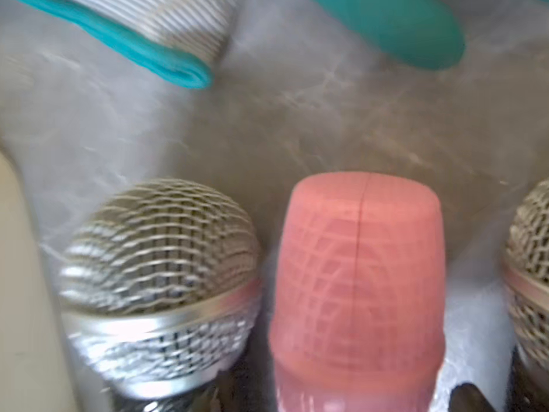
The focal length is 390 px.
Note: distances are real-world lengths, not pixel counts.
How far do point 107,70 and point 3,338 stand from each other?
9.5cm

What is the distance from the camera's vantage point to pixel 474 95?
10.1 centimetres

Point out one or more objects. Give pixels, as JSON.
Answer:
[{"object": "pink microphone", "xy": [359, 291]}]

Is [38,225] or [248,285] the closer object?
[248,285]

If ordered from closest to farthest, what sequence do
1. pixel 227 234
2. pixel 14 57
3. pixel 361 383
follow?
pixel 361 383 → pixel 227 234 → pixel 14 57

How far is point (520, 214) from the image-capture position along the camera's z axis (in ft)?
0.27

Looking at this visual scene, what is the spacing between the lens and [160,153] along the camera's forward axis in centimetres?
14.2

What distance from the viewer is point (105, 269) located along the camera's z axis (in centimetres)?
9.9

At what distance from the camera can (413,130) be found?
10.9 cm

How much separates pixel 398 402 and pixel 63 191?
0.449 ft

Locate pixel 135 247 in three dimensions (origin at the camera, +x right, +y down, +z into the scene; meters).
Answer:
(-0.031, 0.009, 0.098)

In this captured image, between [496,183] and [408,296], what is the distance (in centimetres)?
4.7

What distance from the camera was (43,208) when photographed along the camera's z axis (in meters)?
0.17

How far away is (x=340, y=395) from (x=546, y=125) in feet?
0.27

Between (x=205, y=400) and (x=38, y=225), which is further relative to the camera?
(x=38, y=225)

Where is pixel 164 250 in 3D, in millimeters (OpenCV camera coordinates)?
(-24, 9, 97)

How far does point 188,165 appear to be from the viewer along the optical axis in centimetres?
13.9

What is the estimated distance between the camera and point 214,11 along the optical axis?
0.12 m
